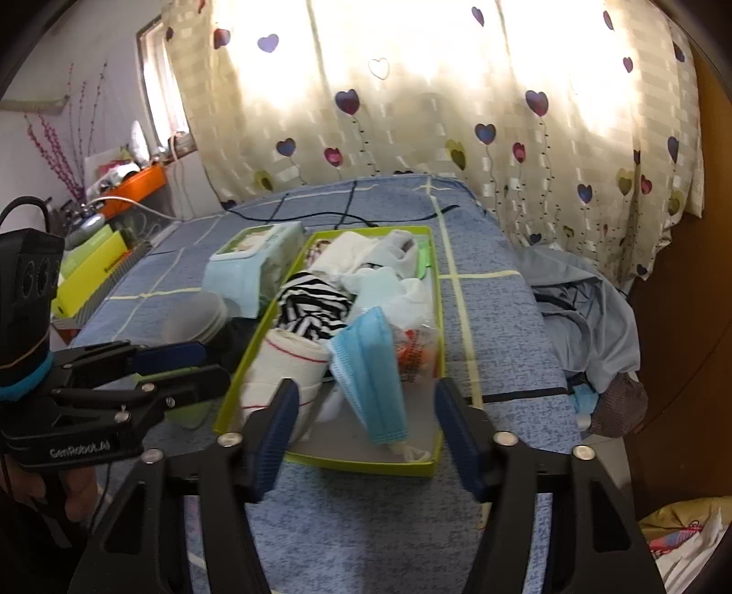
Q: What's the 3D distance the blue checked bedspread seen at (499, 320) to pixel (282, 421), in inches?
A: 8.8 inches
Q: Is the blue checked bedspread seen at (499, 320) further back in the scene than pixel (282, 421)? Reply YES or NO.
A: YES
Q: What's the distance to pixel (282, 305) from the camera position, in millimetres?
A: 224 millimetres
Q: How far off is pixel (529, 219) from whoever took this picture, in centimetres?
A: 60.6 centimetres
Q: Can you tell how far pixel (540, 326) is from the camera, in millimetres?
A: 232 millimetres
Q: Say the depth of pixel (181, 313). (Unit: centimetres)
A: 23.3 centimetres
